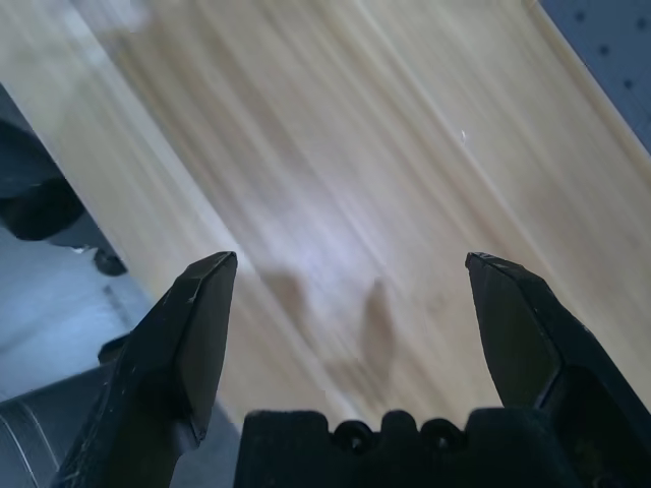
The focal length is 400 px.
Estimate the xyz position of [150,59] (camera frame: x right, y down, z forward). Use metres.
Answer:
(-0.093, -0.098, 0.217)

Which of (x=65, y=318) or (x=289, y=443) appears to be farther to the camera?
(x=65, y=318)

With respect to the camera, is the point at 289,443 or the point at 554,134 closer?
the point at 289,443

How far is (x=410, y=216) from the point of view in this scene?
22.3 centimetres

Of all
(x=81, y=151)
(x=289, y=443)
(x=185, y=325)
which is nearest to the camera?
(x=289, y=443)

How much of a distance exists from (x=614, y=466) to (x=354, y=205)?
16.6 centimetres

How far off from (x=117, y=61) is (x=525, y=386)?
0.237 m

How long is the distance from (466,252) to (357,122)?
0.310 feet

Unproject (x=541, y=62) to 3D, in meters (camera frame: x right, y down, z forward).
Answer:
(0.134, -0.109, 0.245)

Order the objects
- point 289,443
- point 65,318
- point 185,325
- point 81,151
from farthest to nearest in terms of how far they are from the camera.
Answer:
point 65,318, point 81,151, point 185,325, point 289,443

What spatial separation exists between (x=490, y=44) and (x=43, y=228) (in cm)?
49.1

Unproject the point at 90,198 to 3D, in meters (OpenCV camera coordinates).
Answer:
(-0.117, -0.021, 0.203)

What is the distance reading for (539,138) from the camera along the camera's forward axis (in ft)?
0.781

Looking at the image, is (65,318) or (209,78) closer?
(209,78)

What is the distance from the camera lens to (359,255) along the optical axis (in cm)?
21.6

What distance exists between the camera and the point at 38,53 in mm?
210

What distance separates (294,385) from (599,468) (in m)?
0.151

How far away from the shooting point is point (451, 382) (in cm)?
21.3

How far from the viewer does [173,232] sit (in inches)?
8.10

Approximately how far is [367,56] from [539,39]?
4.31 inches

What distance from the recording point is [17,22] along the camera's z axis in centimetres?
21.0

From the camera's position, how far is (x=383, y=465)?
0.054m

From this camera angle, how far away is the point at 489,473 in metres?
0.053
